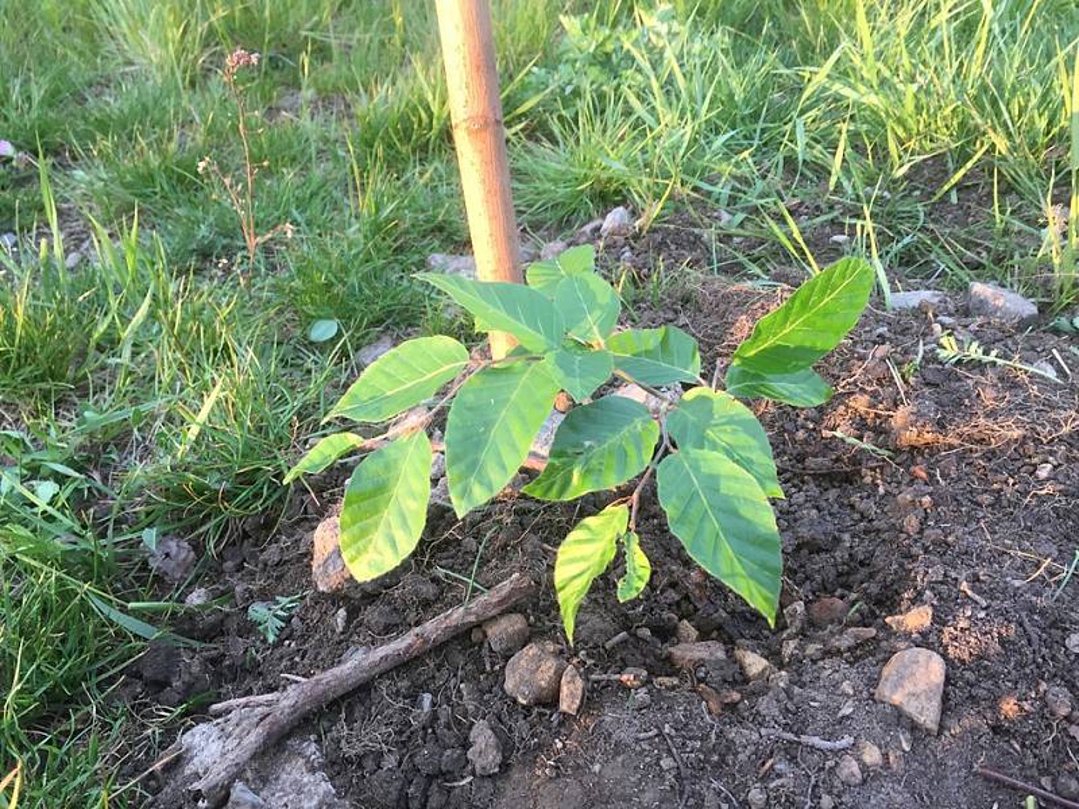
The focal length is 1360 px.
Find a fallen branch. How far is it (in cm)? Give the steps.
Position in the image: (811, 740)
Edges: (761, 732), (850, 746)
Size in the image = √((850 - 761)² + (746 - 732)²) = 90 px
Physical size ≈ 4.2 cm
Distance = focal length × physical size / size in the image = 1360 × 4.2 / 90 = 63.5 cm
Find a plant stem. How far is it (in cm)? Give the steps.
Position in the image: (648, 475)
Edges: (630, 530), (665, 420)
Size in the image = √((665 - 630)² + (530 - 420)²) = 115 px
Physical size ≈ 5.7 cm
Distance = focal length × physical size / size in the image = 1360 × 5.7 / 115 = 67.4 cm
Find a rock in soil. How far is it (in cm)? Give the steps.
Position in the image: (915, 685)
Edges: (904, 649), (929, 732)
Size in the image = √((929 - 904)² + (732 - 649)²) = 87 px
Physical size ≈ 4.1 cm
Distance = focal length × physical size / size in the image = 1360 × 4.1 / 87 = 64.1 cm
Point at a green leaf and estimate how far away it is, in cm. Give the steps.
Position in the image: (724, 523)
Edges: (676, 452), (774, 622)
Size in the image = √((774 - 676)² + (622 - 452)²) = 196 px
Physical size ≈ 8.2 cm
Distance = focal length × physical size / size in the image = 1360 × 8.2 / 196 = 56.9 cm
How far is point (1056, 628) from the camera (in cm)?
65.9
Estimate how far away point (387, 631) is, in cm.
71.9
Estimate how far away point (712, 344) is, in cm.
88.1
